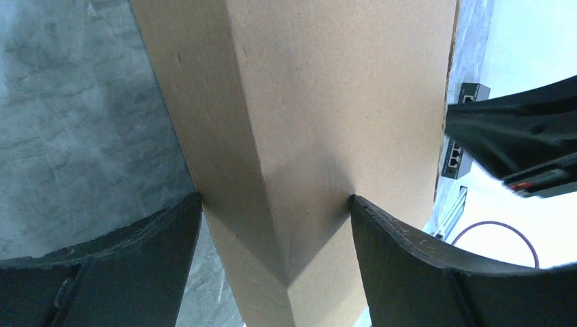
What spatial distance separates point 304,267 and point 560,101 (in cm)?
20.7

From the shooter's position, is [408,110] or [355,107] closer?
[355,107]

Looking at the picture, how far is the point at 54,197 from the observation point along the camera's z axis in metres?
0.108

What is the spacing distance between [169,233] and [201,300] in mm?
86

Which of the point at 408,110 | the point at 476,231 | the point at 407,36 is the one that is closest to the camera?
the point at 407,36

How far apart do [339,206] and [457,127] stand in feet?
0.526

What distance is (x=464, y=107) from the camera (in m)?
0.241

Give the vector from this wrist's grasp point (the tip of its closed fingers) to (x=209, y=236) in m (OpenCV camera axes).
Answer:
(-0.038, 0.023, 0.017)

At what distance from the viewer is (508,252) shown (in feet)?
2.325

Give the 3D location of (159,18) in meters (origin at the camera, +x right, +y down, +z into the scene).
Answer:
(-0.045, -0.051, 0.101)

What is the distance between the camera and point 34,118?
9.8 centimetres

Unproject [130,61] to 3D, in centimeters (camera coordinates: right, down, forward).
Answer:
(-6.2, -4.1, 11.5)

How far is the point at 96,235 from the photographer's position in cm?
12.2

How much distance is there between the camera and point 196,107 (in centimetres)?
11.2

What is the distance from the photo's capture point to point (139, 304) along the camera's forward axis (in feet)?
0.284

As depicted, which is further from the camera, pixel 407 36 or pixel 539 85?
pixel 539 85

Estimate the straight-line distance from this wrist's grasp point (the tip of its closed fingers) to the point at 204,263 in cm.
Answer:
6.0

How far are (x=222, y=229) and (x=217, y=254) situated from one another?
0.033m

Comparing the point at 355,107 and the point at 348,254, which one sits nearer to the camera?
the point at 355,107

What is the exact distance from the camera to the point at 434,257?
72 millimetres

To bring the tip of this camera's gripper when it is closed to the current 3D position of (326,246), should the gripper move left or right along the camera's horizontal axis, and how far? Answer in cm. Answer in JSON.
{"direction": "right", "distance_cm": 2.5}

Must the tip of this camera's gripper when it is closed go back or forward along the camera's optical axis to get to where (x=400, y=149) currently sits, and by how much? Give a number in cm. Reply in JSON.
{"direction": "forward", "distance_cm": 3.1}

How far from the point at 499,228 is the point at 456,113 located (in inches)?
24.64

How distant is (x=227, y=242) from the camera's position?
153 mm

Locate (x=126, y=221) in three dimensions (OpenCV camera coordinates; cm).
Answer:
(-7.2, 2.5, 13.0)

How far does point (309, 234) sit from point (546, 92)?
206 millimetres

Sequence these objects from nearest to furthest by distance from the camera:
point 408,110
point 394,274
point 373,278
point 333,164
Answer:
point 394,274 < point 373,278 < point 333,164 < point 408,110
